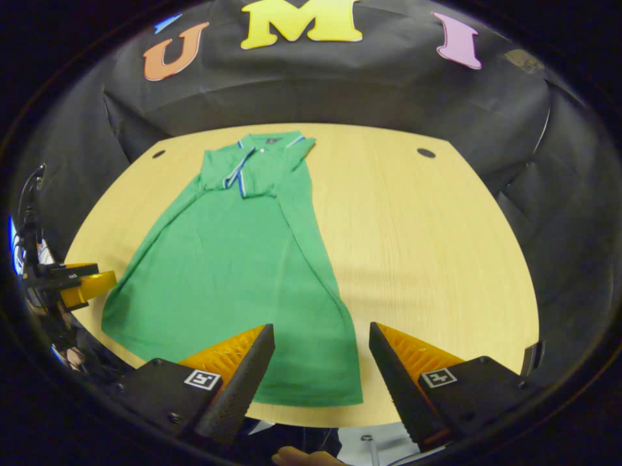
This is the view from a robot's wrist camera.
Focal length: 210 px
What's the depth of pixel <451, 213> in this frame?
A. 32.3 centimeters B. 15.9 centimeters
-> A
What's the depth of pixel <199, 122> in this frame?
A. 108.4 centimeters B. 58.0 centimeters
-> B
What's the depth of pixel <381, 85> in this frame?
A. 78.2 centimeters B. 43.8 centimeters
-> B
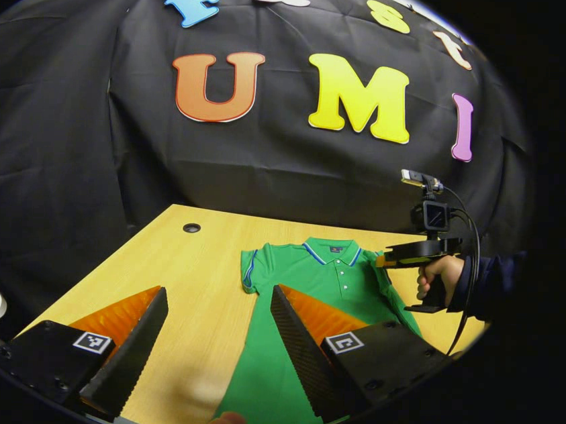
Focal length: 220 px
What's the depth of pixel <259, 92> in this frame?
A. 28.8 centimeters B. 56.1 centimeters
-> B
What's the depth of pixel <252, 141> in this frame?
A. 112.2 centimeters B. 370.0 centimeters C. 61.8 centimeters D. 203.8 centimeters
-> C
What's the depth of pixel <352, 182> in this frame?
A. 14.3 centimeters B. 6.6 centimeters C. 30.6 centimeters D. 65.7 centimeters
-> D
